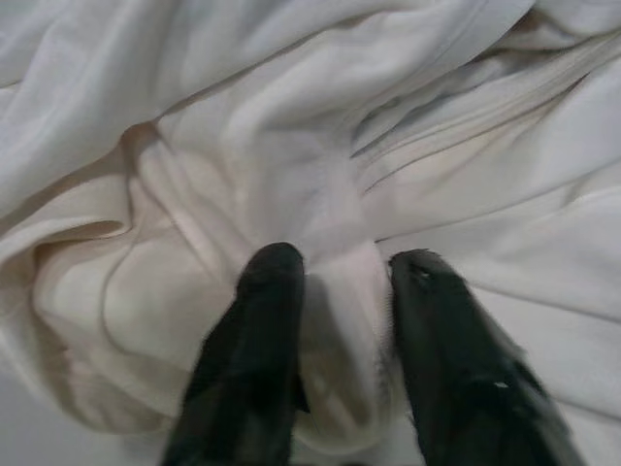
Prompt: Can the camera see the shirt right now?
Response: yes

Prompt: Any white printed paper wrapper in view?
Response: no

Prompt: As seen in the photo, which lies farther from the camera: the spot at pixel (288, 54) or the spot at pixel (70, 378)?
Response: spot at pixel (70, 378)

Prompt: please estimate depth for the spot at pixel (44, 335)
Measure in inches.
Response: 5.1

